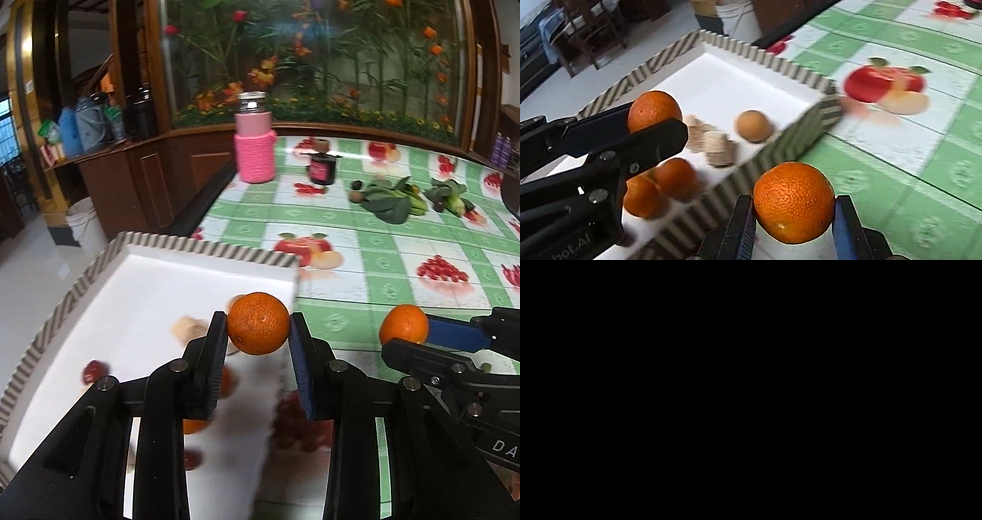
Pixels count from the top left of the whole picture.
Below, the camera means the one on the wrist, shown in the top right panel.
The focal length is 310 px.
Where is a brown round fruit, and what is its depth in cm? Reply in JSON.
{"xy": [752, 125], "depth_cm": 24.6}
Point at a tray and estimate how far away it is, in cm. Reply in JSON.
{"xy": [736, 71], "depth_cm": 34.1}
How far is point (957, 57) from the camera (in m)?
0.29
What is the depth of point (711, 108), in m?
0.30
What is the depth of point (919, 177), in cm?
20.4
